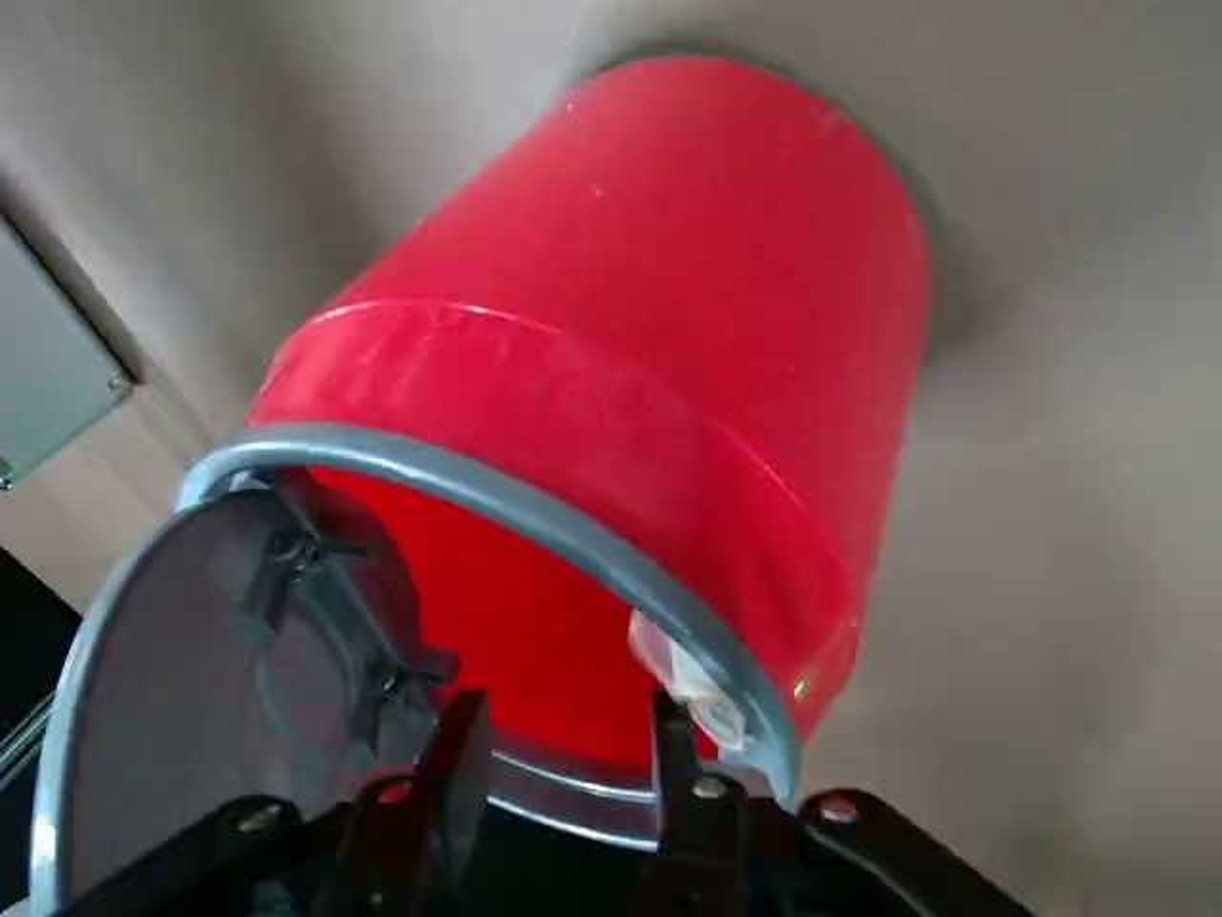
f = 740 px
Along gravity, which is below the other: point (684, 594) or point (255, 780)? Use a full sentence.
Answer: The one that's lower is point (684, 594).
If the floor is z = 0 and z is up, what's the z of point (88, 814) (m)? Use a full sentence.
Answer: Relative to the floor, the height of point (88, 814) is 0.267 metres.
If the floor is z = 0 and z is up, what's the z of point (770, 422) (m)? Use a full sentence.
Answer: Point (770, 422) is 0.161 metres above the floor.
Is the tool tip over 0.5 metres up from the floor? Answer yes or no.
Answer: No.
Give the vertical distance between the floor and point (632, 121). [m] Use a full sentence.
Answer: Point (632, 121) is 0.075 metres above the floor.
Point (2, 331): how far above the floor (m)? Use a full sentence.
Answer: Point (2, 331) is 0.049 metres above the floor.
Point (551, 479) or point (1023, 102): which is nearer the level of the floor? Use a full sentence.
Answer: Of point (551, 479) and point (1023, 102), point (1023, 102) is lower.
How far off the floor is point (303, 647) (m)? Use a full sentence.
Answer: Point (303, 647) is 0.213 metres above the floor.
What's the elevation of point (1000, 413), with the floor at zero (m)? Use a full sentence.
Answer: Measured up from the floor, point (1000, 413) is at 0.000 metres.
